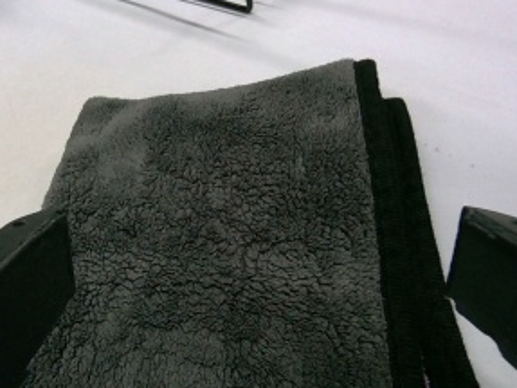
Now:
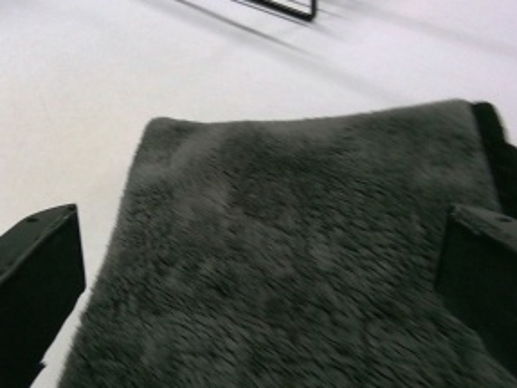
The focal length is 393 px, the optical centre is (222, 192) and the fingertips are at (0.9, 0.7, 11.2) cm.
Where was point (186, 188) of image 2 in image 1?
[110, 152]
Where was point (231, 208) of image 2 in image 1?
[147, 166]
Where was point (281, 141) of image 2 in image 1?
[194, 107]
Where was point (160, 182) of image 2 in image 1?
[89, 149]
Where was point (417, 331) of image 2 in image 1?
[288, 251]
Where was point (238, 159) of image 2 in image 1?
[157, 125]
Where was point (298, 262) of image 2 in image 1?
[195, 204]
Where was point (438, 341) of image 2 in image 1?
[306, 259]
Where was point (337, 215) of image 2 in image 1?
[235, 164]
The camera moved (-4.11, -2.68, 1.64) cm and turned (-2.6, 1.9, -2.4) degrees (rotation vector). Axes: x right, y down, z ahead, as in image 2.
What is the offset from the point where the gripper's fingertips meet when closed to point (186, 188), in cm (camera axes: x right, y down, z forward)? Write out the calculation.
In image 1: (110, 152)
Lens distortion: small
Without the rotation = (110, 152) rotated by (2.6, -1.9, 2.4) degrees = (97, 128)
Parallax in x = 97 - 186 = -89 px
Pixels from centre = 97 - 222 = -125 px
Depth = (focal length · move right - pixels from centre · move ahead) / parallax = (393 · (-4.11) - (-125) · 1.64) / (-89) = (-1615.23 - (-205)) / (-89) = -1410.23 / (-89) = 15.8 cm
Right of the camera = (x - centre x) · depth / focal length = (186 - 222) · 15.8 / 393 = -1.4 cm
Down from the camera = (y - centre y) · depth / focal length = (188 - 192) · 15.8 / 393 = -0.2 cm
From the fingertips = (right, down, depth) - fingertips = (-1.4, -0.2, 15.8) - (0.9, 0.7, 11.2) = (-2.3, -0.9, 4.6) cm
If I closed now, would that point be between the fingertips? no
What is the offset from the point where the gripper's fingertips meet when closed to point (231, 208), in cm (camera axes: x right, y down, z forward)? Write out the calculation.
In image 1: (147, 166)
Lens distortion: small
Without the rotation = (147, 166) rotated by (2.6, -1.9, 2.4) degrees = (135, 144)
Parallax in x = 135 - 231 = -96 px
Pixels from centre = 135 - 222 = -87 px
Depth = (focal length · move right - pixels from centre · move ahead) / parallax = (393 · (-4.11) - (-87) · 1.64) / (-96) = (-1615.23 - (-142.68)) / (-96) = -1472.55 / (-96) = 15.3 cm
Right of the camera = (x - centre x) · depth / focal length = (231 - 222) · 15.3 / 393 = 0.4 cm
Down from the camera = (y - centre y) · depth / focal length = (208 - 192) · 15.3 / 393 = 0.6 cm
From the fingertips = (right, down, depth) - fingertips = (0.4, 0.6, 15.3) - (0.9, 0.7, 11.2) = (-0.5, -0.1, 4.1) cm
If I closed now, would that point be between the fingertips? no
